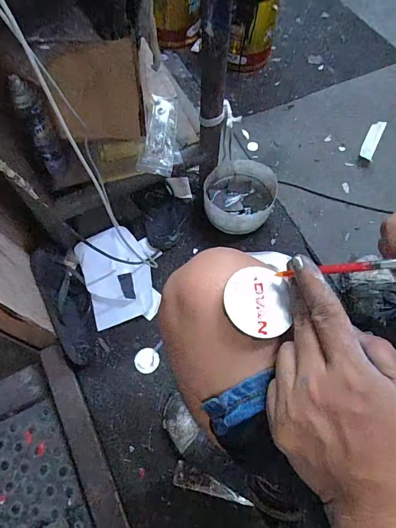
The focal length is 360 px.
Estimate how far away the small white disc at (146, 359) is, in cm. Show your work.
Edge pixels: (146, 347), (146, 374)
Physical span ≈ 5.3 cm
Span in pixels = 374 - 347 = 27 px
Distance from the camera = focal length * physical span / span in pixels = 360 * 5.3 / 27 = 70.7 cm
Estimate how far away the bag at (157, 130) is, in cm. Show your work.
Edge pixels: (167, 98), (152, 174)
Physical span ≈ 15.9 cm
Span in pixels = sqrt((167 - 152)^2 + (174 - 98)^2) = 77 px
Distance from the camera = focal length * physical span / span in pixels = 360 * 15.9 / 77 = 74.3 cm
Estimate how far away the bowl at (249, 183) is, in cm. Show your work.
Edge pixels: (240, 159), (240, 235)
Physical span ≈ 16.8 cm
Span in pixels = 235 - 159 = 76 px
Distance from the camera = focal length * physical span / span in pixels = 360 * 16.8 / 76 = 79.6 cm
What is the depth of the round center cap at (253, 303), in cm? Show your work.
Edge pixels: (257, 266), (257, 338)
Physical span ≈ 5.6 cm
Span in pixels = 338 - 266 = 72 px
Distance from the camera = focal length * physical span / span in pixels = 360 * 5.6 / 72 = 28.0 cm
